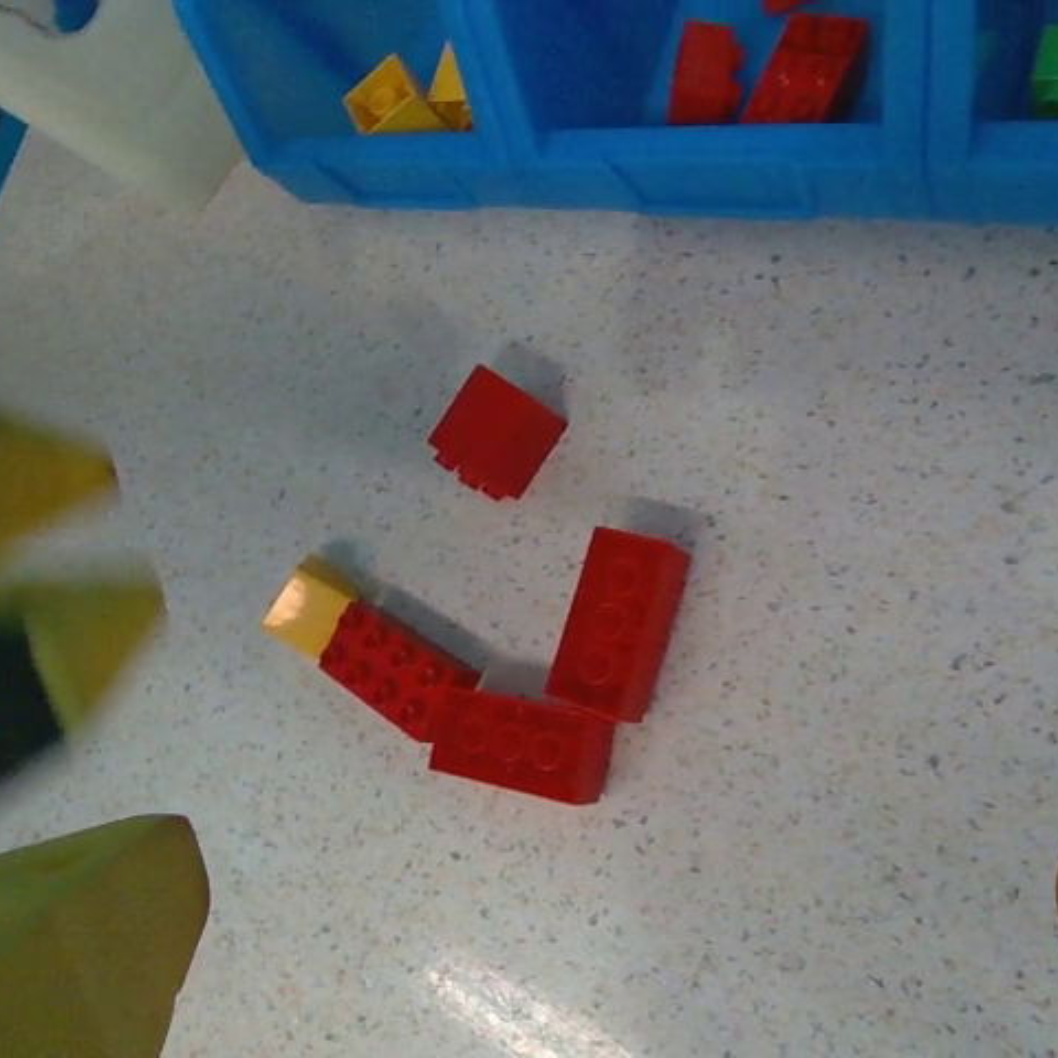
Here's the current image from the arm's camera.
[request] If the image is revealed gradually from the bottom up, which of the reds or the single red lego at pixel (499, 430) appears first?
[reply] the reds
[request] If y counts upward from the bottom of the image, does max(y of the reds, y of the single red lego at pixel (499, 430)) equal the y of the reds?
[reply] no
